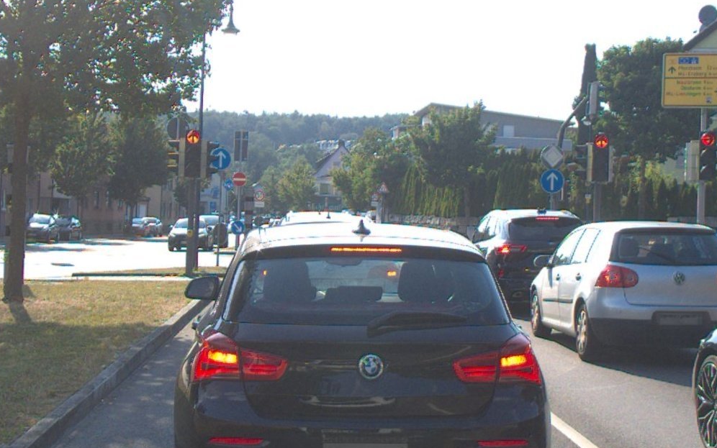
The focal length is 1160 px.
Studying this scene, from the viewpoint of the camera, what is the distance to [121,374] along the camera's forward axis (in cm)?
1019

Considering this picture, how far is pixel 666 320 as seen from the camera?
39.7 feet

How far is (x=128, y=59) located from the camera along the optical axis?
15.8 m

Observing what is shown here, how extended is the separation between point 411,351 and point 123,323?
33.5 ft

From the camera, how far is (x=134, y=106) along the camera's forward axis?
16877mm

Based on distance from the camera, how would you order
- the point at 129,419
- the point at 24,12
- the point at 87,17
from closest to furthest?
the point at 129,419 → the point at 87,17 → the point at 24,12

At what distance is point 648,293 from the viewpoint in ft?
39.8

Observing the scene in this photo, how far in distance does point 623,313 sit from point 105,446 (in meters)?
6.40

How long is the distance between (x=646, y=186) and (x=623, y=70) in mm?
6376

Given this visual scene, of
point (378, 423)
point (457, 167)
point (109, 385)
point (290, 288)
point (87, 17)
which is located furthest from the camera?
point (457, 167)

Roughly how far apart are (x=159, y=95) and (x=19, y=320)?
4128 mm

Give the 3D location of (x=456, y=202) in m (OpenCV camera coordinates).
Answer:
(5.55, -1.19, 66.36)

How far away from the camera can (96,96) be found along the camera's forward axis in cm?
1575

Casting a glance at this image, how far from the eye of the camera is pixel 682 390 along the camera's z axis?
10.5m

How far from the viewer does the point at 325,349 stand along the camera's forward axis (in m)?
4.90

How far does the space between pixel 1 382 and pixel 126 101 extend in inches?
317

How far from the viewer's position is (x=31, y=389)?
29.4 feet

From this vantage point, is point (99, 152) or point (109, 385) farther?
point (99, 152)

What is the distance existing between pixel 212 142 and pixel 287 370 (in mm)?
24251

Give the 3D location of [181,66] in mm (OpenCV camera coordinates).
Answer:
(-2492, -2115, 16295)

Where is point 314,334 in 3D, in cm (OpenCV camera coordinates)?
(-18, 44, 488)

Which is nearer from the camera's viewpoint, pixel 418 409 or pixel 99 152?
pixel 418 409

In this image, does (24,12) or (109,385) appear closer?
(109,385)
